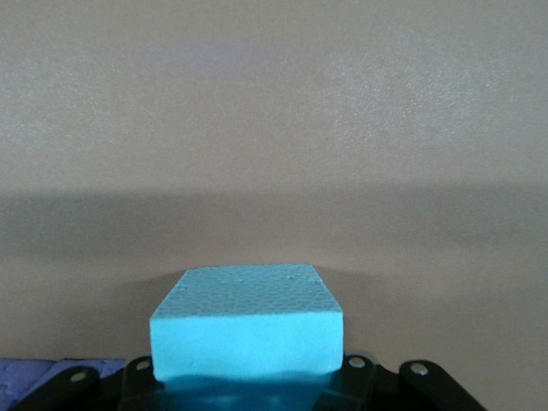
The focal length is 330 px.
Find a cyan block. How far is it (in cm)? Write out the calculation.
Position in the image: (242, 323)
Endpoints: (150, 325), (341, 320)
Size in pixels = sqrt((341 - 150)**2 + (325 - 320)**2) = 191 px
Actual size ~ 5.6 cm
Distance = focal length * actual size / size in pixels = 330 * 5.6 / 191 = 9.7 cm
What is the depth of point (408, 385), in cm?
9.8
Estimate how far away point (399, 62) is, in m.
0.147
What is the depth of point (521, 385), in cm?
17.3
